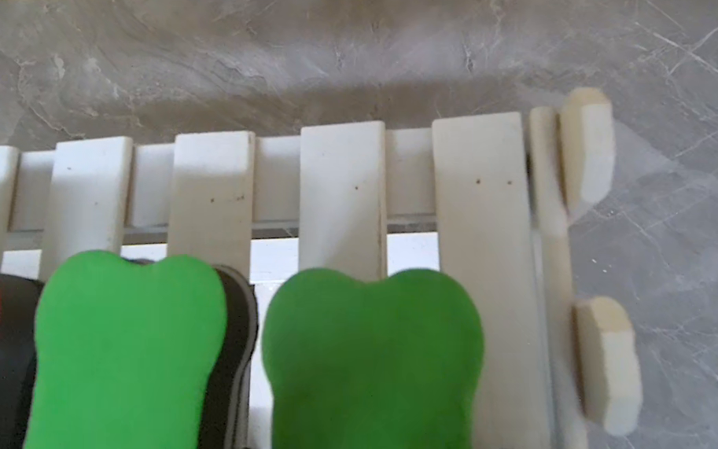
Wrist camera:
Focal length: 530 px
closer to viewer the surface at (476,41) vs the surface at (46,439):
surface at (46,439)
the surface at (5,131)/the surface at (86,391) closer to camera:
surface at (86,391)
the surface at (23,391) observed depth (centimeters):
10.6
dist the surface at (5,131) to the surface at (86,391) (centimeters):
46.7
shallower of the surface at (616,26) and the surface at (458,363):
surface at (458,363)
